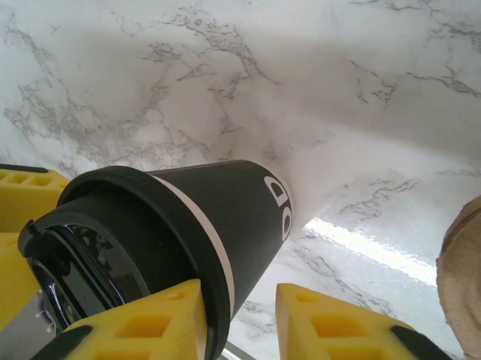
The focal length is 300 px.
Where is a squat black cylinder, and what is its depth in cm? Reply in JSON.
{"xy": [129, 232], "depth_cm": 9.2}
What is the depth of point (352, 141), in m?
0.163
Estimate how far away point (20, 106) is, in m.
0.332
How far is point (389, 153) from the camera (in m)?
0.155
